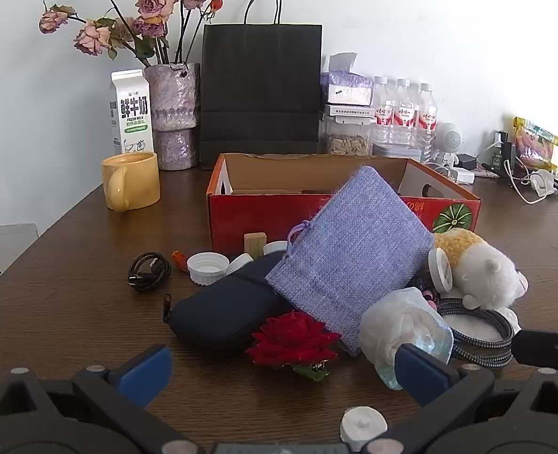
Q: Looking at this photo, what's the depth of the spot at pixel (556, 255)?
A: ~413 millimetres.
Q: What depth does the camera see the white plush sheep near (483, 271) at?
A: ~256 millimetres.
Q: Now determine: the dark zip case near (220, 314) or the small white cap near (364, 424), which is farther from the camera?
A: The dark zip case.
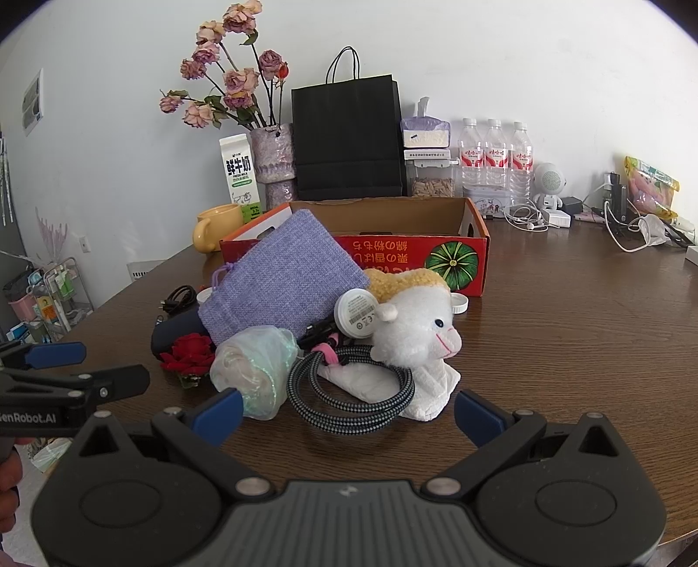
Q: Looking at this photo, what's the depth of the worktop near (567, 340)?
A: ~263 millimetres.
Q: What depth does the camera see the spot at pixel (215, 119) at?
A: ~638 millimetres.
Q: Now determine: the spot at pixel (343, 186) or the spot at pixel (87, 246), which is farther from the camera?
A: The spot at pixel (87, 246).
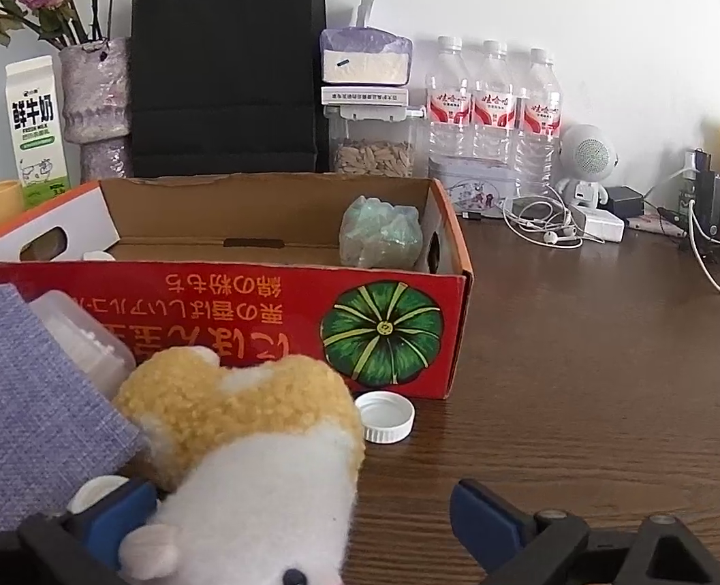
Q: Looking at this photo, what's the depth of the spot at pixel (286, 105)?
A: ~587 millimetres.
Q: What depth does the camera see the spot at pixel (483, 522) at?
A: ~109 millimetres.
Q: Now determine: the red cardboard box near (236, 317) or the yellow-and-white plush toy near (251, 445), which is farther from the camera?
A: The red cardboard box.
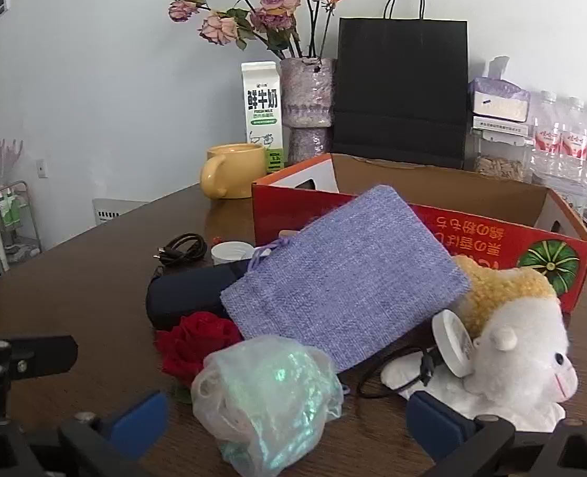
Q: Looking at this photo, what's the depth of the spot at pixel (557, 130)?
A: ~613 millimetres.
Q: What depth does the camera see the spot at pixel (483, 280) at?
A: ~233 millimetres.
Q: Now determine: the white-and-yellow plush toy near (521, 348) or the red fabric rose near (198, 340), which is farther from the camera?
A: The red fabric rose.
